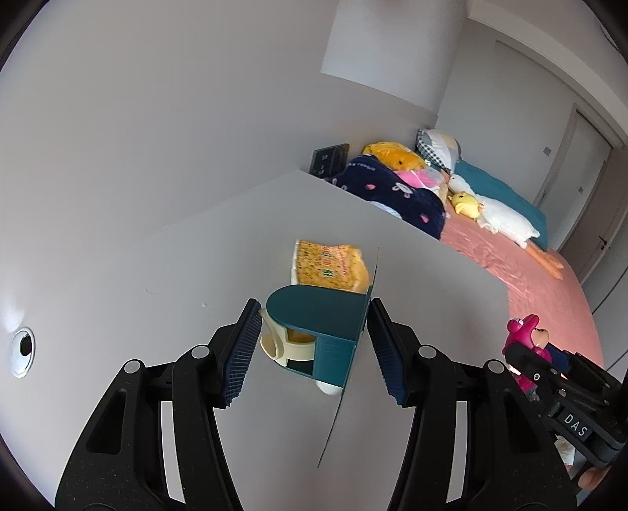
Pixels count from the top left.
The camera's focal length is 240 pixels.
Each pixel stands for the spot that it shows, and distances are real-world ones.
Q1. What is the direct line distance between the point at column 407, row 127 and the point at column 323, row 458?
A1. 140.7 cm

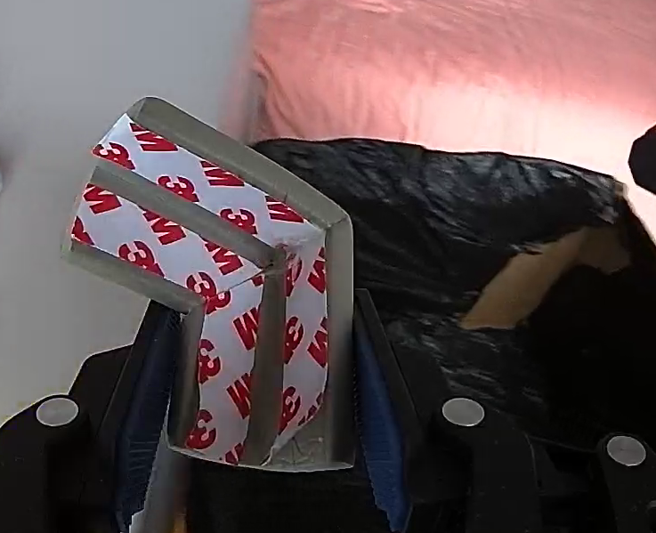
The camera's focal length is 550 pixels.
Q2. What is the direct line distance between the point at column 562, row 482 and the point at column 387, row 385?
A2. 3.3 cm

